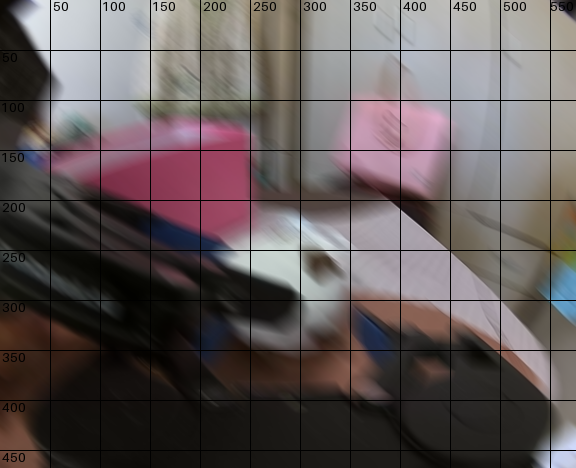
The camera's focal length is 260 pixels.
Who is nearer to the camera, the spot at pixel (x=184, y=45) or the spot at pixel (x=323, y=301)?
spot at pixel (x=323, y=301)
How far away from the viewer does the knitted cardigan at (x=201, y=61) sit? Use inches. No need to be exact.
33
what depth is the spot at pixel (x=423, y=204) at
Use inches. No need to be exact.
29
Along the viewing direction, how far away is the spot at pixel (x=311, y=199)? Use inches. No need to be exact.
16
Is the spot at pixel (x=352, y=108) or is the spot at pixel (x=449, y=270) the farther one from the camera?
spot at pixel (x=352, y=108)
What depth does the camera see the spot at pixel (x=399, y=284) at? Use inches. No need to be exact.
9
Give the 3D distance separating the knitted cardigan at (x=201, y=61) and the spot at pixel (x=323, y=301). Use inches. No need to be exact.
45
